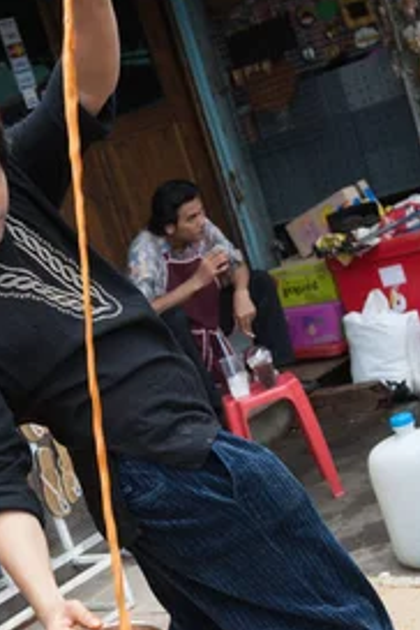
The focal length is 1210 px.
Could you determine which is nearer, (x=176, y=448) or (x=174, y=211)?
(x=176, y=448)

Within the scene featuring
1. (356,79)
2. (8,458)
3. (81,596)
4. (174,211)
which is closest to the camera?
(8,458)

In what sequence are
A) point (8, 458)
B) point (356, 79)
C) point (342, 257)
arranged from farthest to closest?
point (356, 79) → point (342, 257) → point (8, 458)

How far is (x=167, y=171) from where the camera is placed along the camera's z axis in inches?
355

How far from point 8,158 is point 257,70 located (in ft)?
25.2

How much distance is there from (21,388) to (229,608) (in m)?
0.63

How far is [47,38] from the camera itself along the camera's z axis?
325 inches

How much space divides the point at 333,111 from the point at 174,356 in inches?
320

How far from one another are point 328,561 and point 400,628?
1636 millimetres

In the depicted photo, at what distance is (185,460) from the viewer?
2.38m

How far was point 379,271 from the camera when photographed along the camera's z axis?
296 inches

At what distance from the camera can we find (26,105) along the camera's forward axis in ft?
26.6

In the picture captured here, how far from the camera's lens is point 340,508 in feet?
18.4

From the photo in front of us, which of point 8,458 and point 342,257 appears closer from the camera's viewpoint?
point 8,458

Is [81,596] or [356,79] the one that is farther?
[356,79]

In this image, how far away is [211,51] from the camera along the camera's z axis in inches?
372

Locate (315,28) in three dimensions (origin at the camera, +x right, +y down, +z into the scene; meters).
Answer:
(0.84, -2.31, 10.20)

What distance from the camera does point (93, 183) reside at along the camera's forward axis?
842cm

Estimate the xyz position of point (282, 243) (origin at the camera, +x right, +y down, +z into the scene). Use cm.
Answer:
(57, -56, 970)

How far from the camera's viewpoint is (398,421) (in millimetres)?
4405

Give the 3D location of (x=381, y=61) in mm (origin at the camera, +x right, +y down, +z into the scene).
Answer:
(1409, -2083, 10394)

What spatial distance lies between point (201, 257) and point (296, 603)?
13.8 feet

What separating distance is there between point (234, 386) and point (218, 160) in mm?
3848
